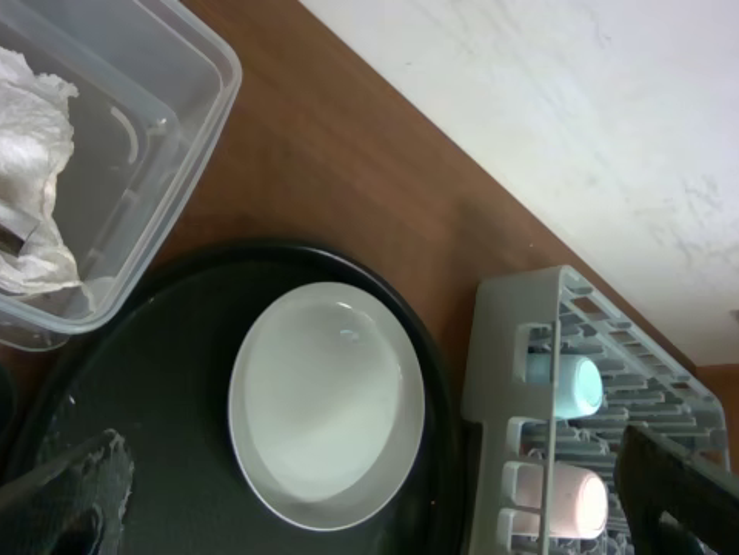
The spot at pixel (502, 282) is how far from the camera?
56.3 centimeters.
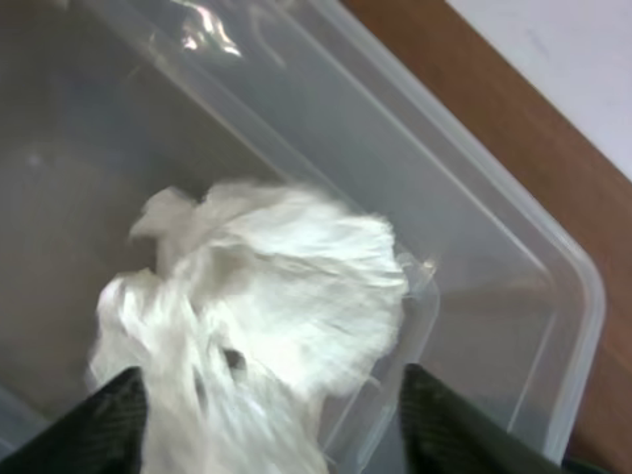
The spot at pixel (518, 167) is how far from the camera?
34.1 centimeters.
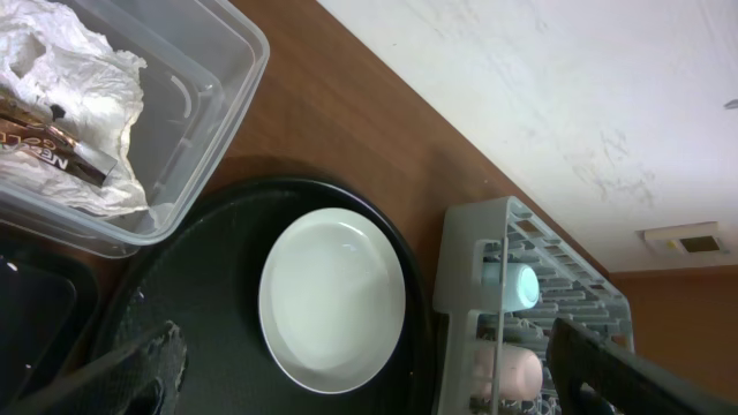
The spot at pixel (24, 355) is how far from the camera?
24.1 centimeters.
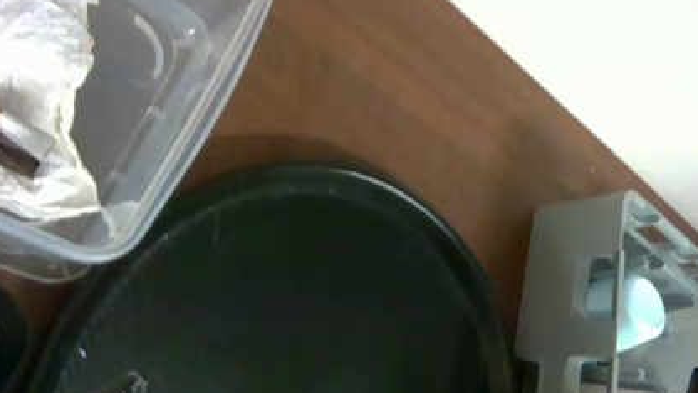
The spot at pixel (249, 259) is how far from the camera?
37.3 centimeters.
